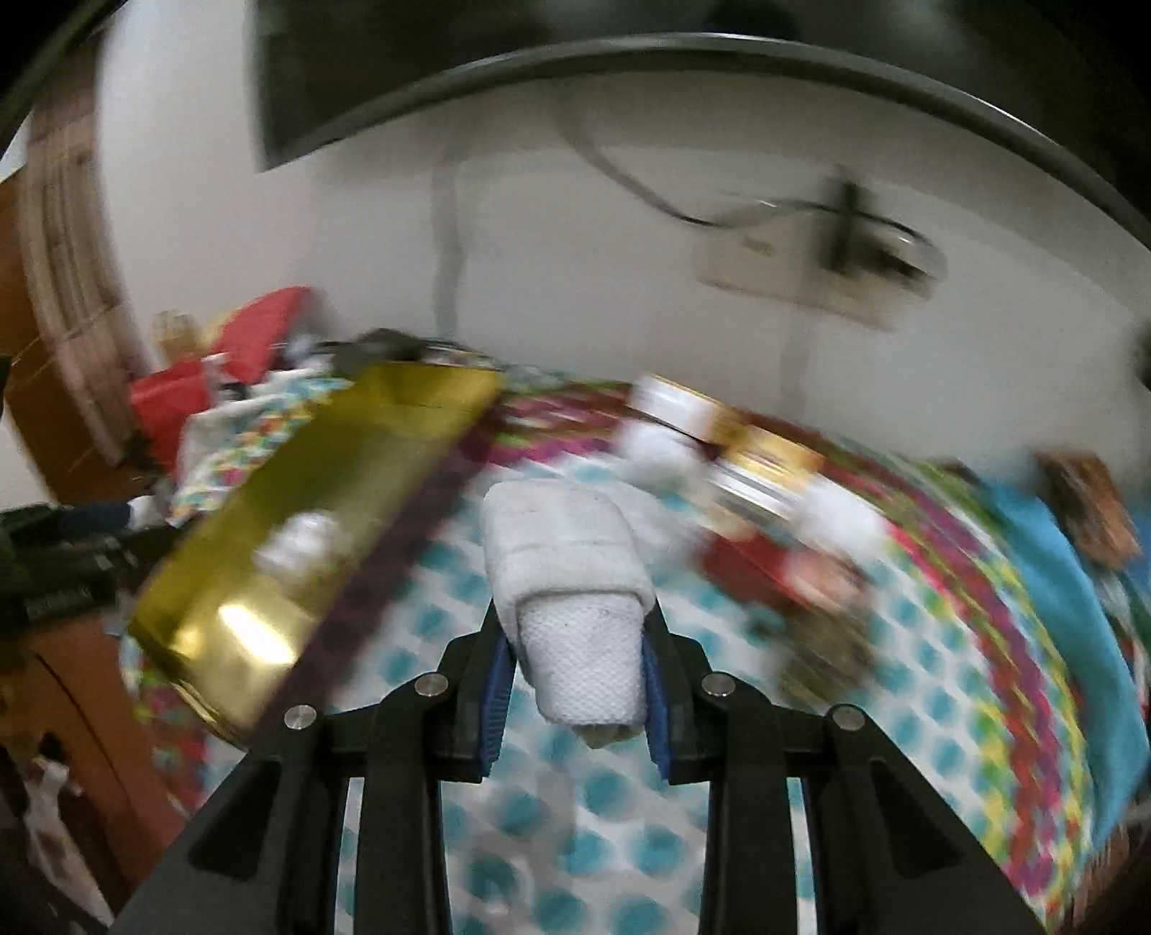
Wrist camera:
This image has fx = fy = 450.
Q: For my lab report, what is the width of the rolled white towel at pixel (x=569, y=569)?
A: My estimate is 3.8 cm.
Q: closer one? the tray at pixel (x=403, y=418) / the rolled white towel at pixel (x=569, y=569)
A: The rolled white towel is closest.
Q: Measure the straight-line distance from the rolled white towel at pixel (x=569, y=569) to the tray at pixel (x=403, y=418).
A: roughly 41.0 cm
